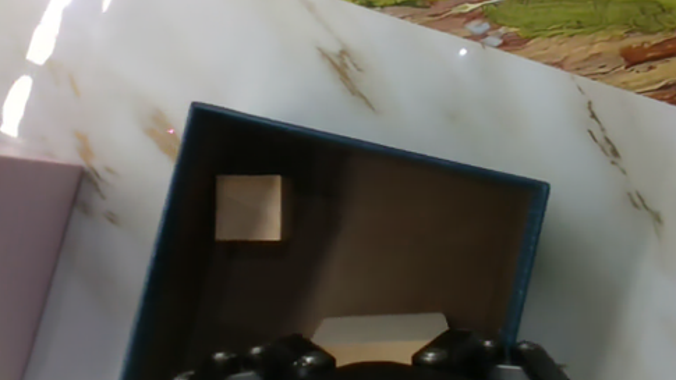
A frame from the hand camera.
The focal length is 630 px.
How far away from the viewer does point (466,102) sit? 31.2 centimetres.
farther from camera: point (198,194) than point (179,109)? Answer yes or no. No.
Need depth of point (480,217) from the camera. 30.8 centimetres.
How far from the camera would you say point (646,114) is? 30.1 centimetres.
